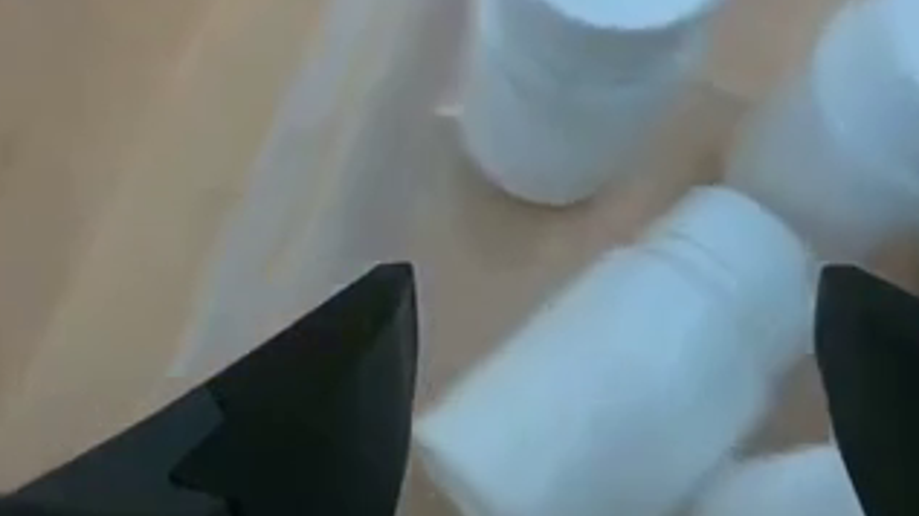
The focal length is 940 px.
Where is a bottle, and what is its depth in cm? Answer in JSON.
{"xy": [598, 410], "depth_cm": 14.9}
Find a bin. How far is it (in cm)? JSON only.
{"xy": [352, 108], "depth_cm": 20.9}
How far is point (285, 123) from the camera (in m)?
0.204
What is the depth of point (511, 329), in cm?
19.8
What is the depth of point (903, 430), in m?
0.085
